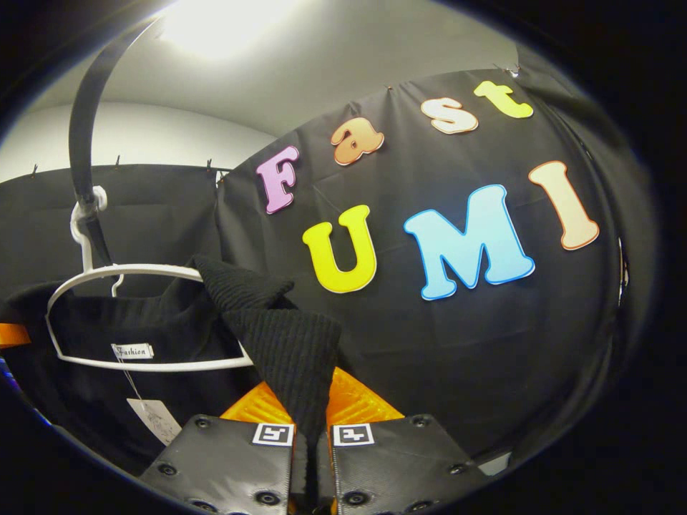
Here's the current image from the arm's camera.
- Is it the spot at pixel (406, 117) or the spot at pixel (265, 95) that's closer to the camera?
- The spot at pixel (406, 117)
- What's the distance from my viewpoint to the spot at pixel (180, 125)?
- 178.7cm
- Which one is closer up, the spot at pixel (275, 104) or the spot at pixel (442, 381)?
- The spot at pixel (442, 381)
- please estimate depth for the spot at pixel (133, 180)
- 92.3cm
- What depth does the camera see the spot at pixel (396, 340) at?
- 64.2cm
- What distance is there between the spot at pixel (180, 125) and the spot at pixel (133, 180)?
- 163.7cm
